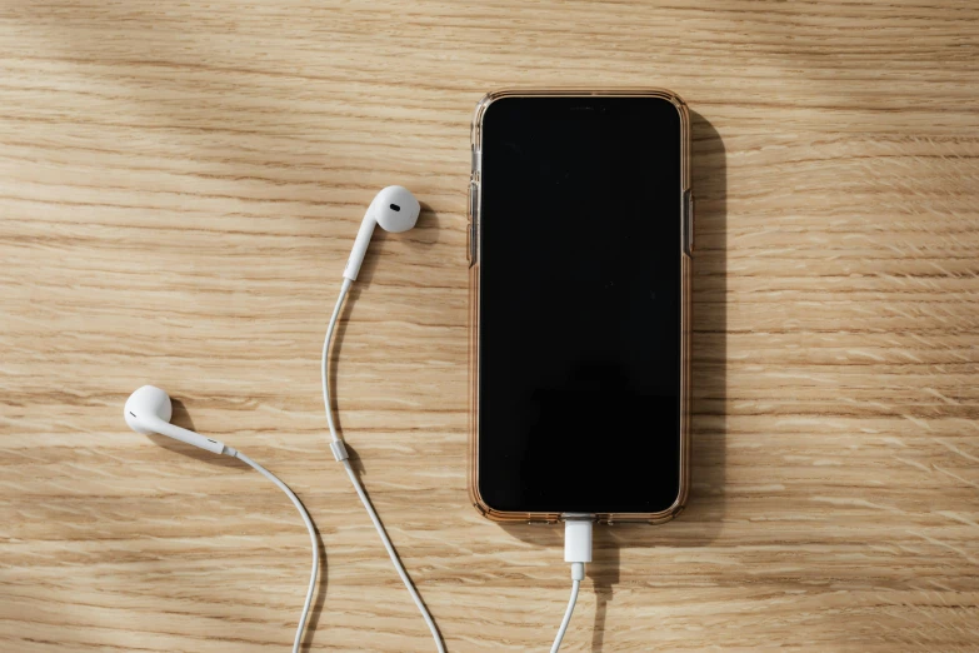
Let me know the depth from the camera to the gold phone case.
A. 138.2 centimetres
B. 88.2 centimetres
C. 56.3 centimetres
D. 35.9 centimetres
D.
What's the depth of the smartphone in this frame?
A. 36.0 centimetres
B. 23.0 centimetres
A.
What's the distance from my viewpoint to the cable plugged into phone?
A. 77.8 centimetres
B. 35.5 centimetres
B.
